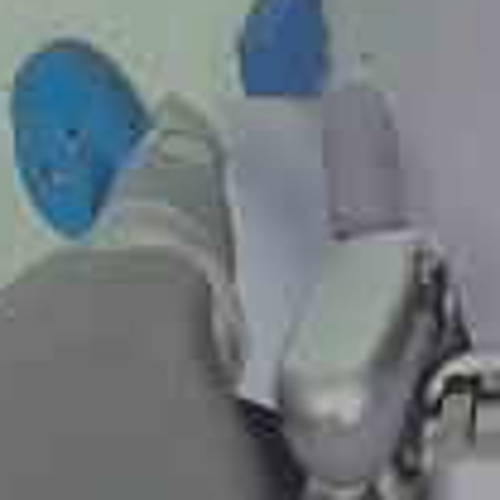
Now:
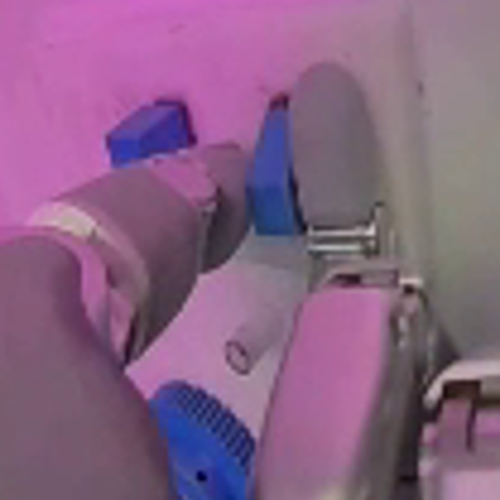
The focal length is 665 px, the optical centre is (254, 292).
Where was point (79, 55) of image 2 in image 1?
out of view
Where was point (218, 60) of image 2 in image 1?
out of view
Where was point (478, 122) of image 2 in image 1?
out of view
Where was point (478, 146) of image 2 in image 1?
out of view
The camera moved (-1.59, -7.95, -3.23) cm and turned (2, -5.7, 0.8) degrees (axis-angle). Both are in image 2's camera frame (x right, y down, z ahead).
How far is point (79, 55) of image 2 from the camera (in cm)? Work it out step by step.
In image 1: out of view, so can't triangulate
Depth ≈ 17.0 cm
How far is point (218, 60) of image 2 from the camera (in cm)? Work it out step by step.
In image 1: out of view, so can't triangulate
Depth ≈ 14.5 cm
